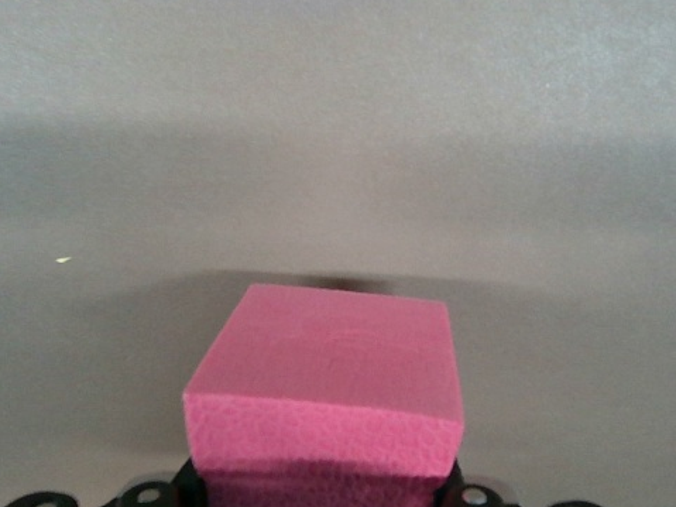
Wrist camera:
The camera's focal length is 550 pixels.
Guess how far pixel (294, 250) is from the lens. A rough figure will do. Around 8 in
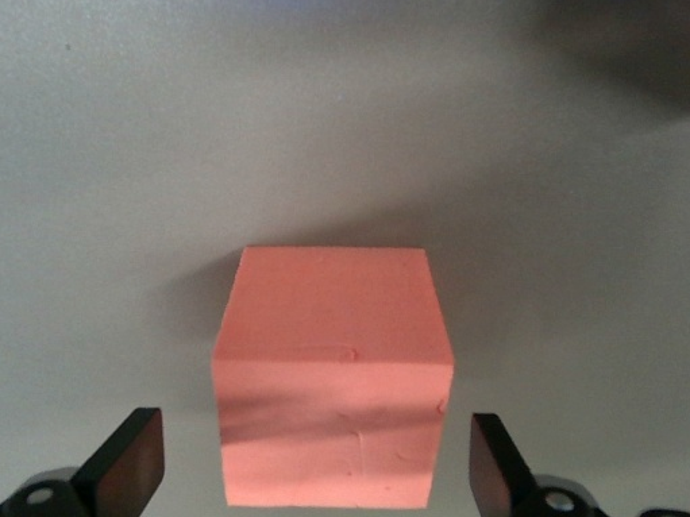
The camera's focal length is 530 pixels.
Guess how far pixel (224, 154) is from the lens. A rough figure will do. Around 6 in
